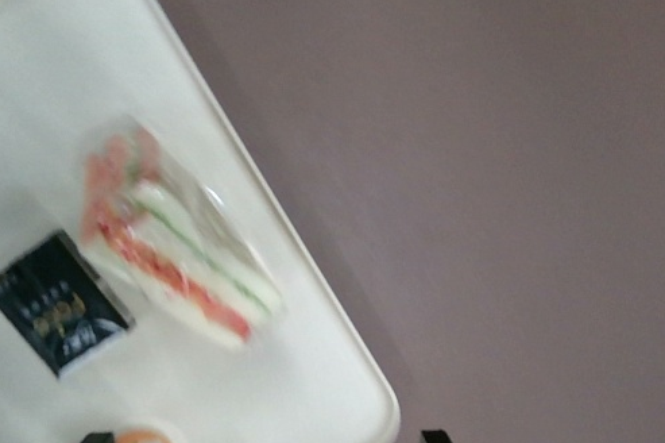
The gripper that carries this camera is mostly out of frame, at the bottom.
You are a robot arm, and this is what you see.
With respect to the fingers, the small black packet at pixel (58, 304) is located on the left.
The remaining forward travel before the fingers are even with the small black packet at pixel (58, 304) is 150 mm.
